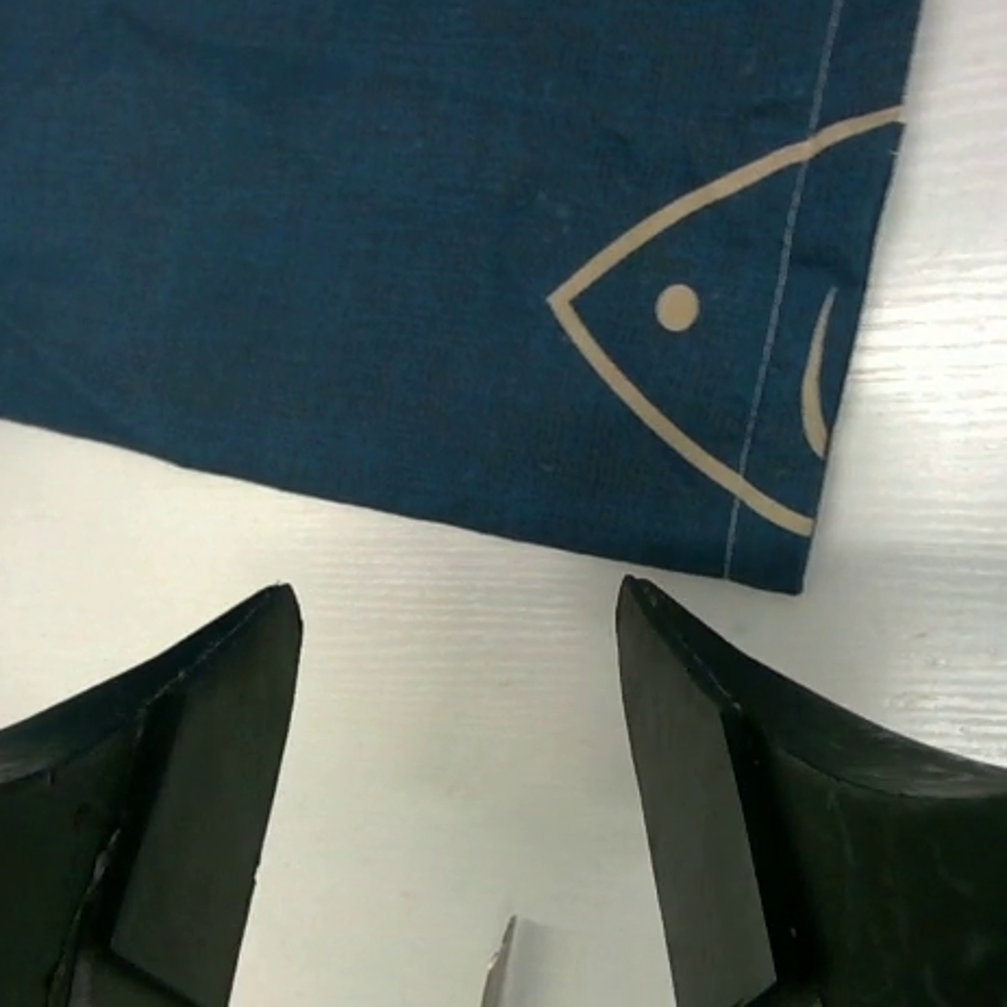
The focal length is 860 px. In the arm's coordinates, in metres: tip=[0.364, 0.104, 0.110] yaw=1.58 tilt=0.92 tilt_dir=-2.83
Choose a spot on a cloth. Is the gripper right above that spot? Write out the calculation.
Cloth: at (490, 246)
Going straight down, the gripper lands at: (579, 560)
Error right in the image ≈ -0.022 m
Error up in the image ≈ 0.083 m
Image right, in the arm's axes = (cos(yaw), sin(yaw)) = (cos(1.58), sin(1.58)) = (-0.009, 1.000)
Image up, in the arm's axes = (-sin(yaw), cos(yaw)) = (-1.000, -0.009)
Move = error right × image right + error up × image up = -0.022 × (-0.009, 1.000) + 0.083 × (-1.000, -0.009) = (-0.083, -0.023) m
New position = tip + move = (0.364, 0.104) + (-0.083, -0.023) = (0.281, 0.081) m
Length of the move = √((-0.083)² + (-0.023)²) = 0.086 m
Lined up (within 0.02 m)? 0.086 ≥ 0.02, so no
